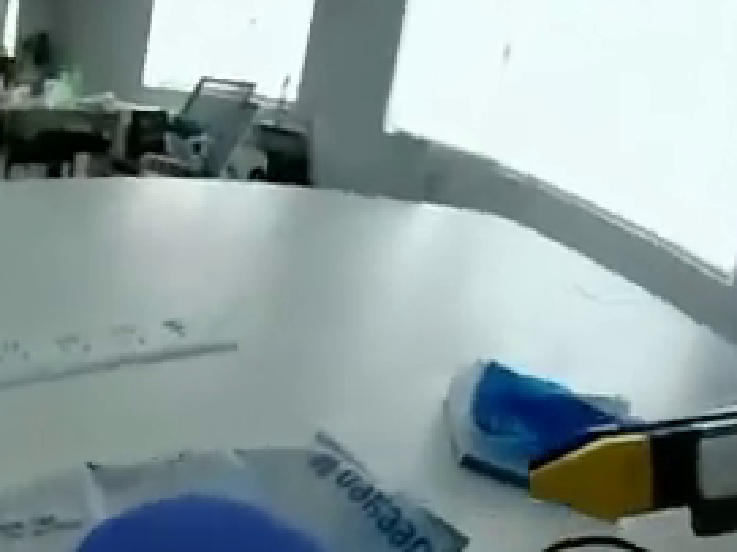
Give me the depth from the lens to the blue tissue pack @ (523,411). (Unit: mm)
363 mm
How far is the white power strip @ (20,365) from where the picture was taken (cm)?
30.6 cm
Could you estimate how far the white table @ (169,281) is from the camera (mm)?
486 mm
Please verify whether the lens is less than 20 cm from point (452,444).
Nope
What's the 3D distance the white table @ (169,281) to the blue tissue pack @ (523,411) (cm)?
31.4 cm
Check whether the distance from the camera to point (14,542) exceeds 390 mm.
Nope
